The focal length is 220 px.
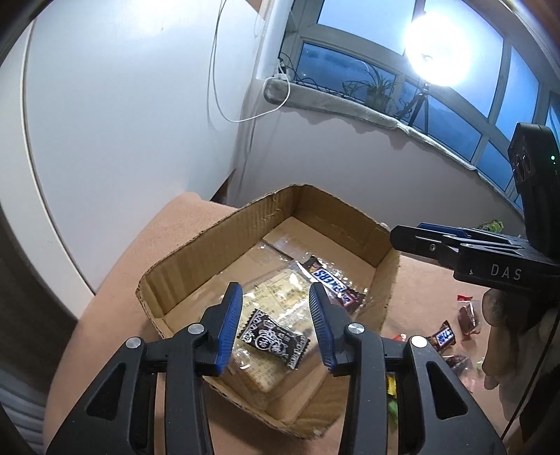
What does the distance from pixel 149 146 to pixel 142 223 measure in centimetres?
10.9

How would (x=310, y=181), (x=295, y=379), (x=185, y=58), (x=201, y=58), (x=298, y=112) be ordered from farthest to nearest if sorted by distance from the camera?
(x=310, y=181), (x=298, y=112), (x=201, y=58), (x=185, y=58), (x=295, y=379)

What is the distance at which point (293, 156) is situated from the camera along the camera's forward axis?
2.204 feet

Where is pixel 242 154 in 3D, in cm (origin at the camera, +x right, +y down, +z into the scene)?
(-11.4, -26.6, 68.3)

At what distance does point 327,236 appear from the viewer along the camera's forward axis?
315mm

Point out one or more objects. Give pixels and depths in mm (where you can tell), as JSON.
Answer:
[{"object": "small Snickers", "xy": [445, 338], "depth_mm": 193}, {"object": "shallow cardboard box", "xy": [210, 231], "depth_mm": 197}, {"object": "clear cracker packet", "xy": [280, 298]}, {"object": "plant", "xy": [378, 91], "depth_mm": 898}, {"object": "black-and-white candy", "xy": [275, 338], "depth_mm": 145}]

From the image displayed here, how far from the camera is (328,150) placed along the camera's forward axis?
0.638 m

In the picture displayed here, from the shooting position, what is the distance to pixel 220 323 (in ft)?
0.264

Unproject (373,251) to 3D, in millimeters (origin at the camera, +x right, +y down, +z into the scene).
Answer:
(137, 24, 281)

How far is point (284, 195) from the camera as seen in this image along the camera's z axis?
11.37 inches

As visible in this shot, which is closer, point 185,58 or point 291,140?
point 185,58

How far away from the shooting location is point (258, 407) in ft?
0.397

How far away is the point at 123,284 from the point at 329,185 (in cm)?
66.4

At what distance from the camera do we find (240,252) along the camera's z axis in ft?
0.834

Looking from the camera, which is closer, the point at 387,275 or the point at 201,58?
the point at 387,275

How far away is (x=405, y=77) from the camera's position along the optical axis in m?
0.912

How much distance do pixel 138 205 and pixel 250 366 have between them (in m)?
0.241

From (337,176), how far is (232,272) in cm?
56.6
